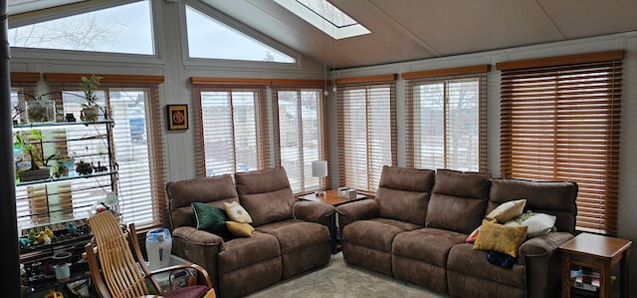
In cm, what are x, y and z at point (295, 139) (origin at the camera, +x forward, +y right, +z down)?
(611, -31, -13)

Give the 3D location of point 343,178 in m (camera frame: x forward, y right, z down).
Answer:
(6.42, 0.36, 0.42)

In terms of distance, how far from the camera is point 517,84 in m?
4.53

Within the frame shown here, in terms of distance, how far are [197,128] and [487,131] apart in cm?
317

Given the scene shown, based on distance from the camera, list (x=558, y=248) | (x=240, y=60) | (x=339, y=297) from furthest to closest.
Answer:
(x=240, y=60) → (x=339, y=297) → (x=558, y=248)

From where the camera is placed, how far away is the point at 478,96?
191 inches

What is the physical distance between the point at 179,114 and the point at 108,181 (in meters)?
1.00

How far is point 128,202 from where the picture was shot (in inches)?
185

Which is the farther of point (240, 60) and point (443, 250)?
point (240, 60)

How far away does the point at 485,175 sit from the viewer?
4.43 metres

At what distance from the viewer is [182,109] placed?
4.99m

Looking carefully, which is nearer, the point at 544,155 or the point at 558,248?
the point at 558,248

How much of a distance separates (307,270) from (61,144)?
265 centimetres

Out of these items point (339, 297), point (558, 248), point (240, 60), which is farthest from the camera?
point (240, 60)

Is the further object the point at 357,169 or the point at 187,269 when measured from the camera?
the point at 357,169

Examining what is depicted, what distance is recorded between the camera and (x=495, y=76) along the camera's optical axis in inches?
186

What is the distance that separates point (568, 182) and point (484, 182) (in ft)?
2.44

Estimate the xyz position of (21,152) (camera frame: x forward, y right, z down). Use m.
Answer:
(3.64, -2.38, 0.03)

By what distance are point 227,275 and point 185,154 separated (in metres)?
1.65

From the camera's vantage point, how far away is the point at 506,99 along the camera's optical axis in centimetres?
460

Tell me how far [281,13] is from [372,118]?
183 centimetres

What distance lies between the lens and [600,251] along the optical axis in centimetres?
332

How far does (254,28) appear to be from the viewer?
5598mm
